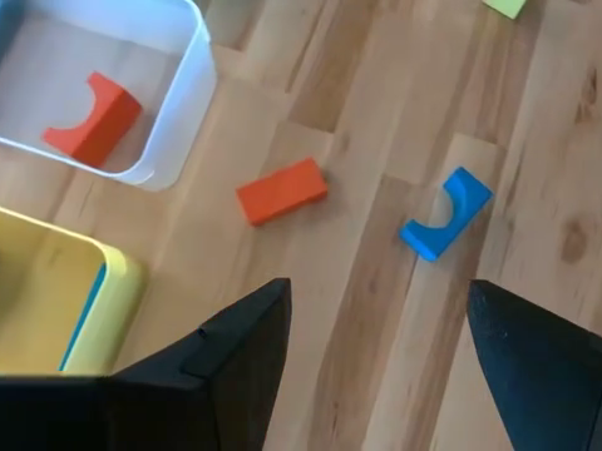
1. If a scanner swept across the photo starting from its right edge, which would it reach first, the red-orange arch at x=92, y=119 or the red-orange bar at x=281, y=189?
The red-orange bar
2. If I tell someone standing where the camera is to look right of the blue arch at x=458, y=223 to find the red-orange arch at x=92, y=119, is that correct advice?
No
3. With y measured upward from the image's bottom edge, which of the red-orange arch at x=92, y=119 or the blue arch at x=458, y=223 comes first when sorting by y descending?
The red-orange arch
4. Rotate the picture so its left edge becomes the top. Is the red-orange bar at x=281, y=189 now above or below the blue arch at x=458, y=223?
Above
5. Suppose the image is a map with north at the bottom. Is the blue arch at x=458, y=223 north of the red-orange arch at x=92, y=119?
Yes
